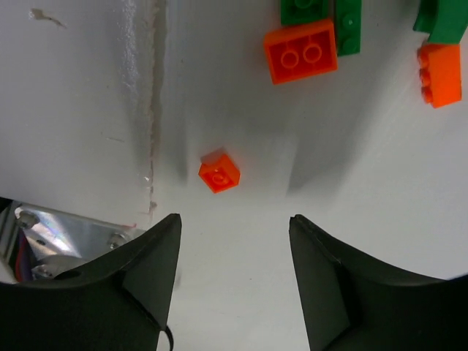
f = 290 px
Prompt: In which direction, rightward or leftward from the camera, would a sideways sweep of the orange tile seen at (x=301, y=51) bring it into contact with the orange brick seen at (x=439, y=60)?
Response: rightward

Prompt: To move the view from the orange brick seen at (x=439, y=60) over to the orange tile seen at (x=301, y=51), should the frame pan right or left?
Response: left

